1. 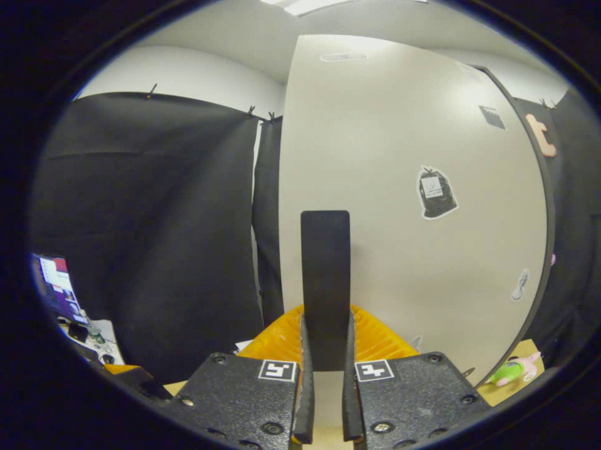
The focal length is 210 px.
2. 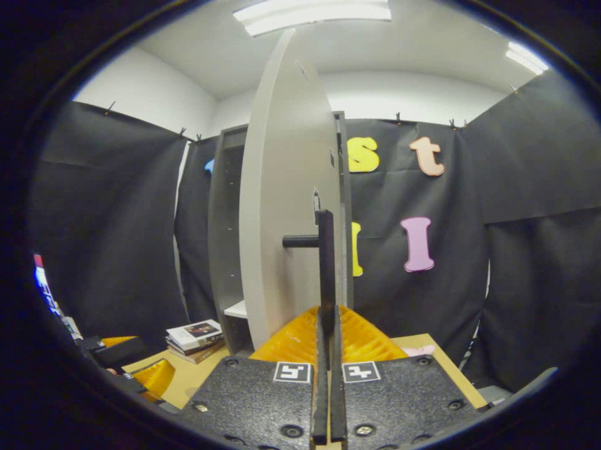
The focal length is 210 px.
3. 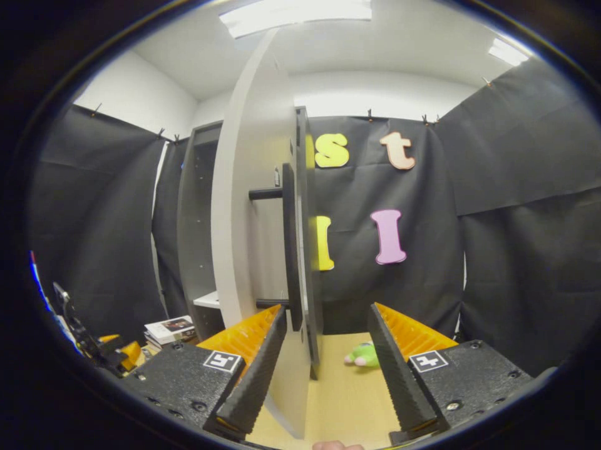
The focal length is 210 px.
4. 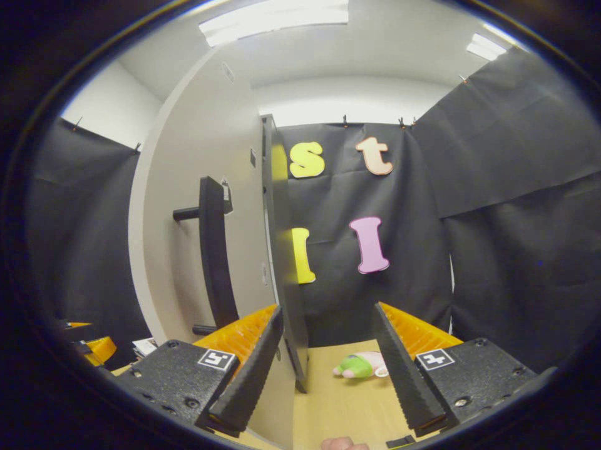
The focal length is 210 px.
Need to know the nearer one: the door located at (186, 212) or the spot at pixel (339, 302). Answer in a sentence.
The door located at (186, 212) is closest.
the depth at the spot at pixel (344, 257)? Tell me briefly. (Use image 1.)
Somewhere near 11.3cm.
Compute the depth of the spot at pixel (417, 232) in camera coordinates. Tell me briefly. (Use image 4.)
84.1cm or so.
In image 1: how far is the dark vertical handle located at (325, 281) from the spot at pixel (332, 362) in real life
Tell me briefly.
Somewhere around 6.7cm.
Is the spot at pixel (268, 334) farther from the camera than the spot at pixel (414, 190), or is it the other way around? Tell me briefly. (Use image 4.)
The spot at pixel (414, 190), I'd say.
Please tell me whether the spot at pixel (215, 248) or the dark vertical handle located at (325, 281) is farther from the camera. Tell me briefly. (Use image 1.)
The spot at pixel (215, 248), I'd say.
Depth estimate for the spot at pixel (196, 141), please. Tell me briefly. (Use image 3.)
Maybe 51.9cm.
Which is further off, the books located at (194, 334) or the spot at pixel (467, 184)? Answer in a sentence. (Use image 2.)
I'd go with the spot at pixel (467, 184).
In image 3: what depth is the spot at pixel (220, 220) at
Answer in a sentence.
The depth is 12.2cm.
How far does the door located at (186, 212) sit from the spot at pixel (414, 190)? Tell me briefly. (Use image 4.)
Best guess: 99.3cm.
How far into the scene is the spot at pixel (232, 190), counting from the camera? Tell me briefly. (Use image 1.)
Roughly 75.8cm from the viewpoint.
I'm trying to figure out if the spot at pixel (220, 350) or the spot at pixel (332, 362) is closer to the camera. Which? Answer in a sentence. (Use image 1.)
I'd say the spot at pixel (332, 362).
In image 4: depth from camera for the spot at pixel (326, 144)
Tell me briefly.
Somewhere near 101.0cm.
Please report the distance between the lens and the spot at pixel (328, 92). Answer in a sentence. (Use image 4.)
I'd say 116.0cm.
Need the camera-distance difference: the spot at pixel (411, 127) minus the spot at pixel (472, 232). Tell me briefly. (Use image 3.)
Looks like 20.6cm.
